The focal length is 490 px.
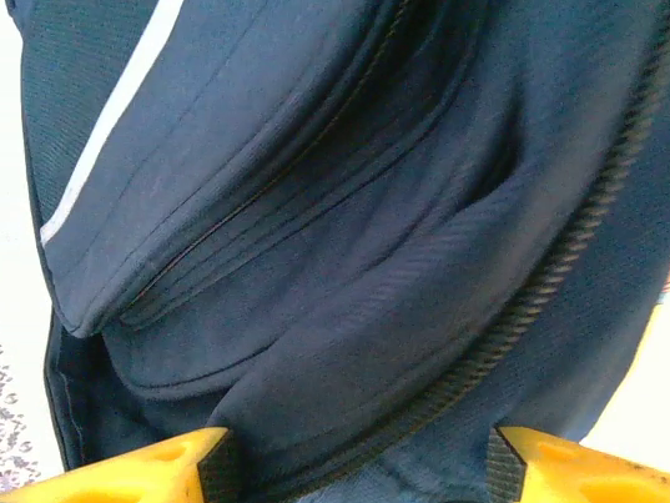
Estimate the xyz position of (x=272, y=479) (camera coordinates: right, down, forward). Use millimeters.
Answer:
(-12, 43, 92)

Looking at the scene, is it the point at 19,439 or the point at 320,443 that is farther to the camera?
the point at 19,439

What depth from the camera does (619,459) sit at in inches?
2.84

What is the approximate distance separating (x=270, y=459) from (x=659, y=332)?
0.420 feet

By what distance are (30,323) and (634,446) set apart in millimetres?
638

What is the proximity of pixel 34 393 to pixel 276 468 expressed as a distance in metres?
0.62

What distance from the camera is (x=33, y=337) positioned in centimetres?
59.6

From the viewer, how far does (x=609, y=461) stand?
2.81 inches

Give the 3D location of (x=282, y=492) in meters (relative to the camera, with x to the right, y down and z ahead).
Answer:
(-0.010, 0.046, 0.092)

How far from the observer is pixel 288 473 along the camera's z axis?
0.301ft

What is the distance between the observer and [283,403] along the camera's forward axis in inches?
3.60

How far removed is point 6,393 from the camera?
1.873 ft

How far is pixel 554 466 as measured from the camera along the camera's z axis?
2.79 inches

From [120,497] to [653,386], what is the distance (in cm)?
15.7

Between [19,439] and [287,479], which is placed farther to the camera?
[19,439]

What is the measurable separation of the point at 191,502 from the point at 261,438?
22 mm

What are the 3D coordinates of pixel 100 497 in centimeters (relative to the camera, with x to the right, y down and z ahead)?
(-3.4, 3.6, 7.2)

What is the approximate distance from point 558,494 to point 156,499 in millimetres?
54

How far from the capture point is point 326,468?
9.1 cm

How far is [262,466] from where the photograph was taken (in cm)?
9.3
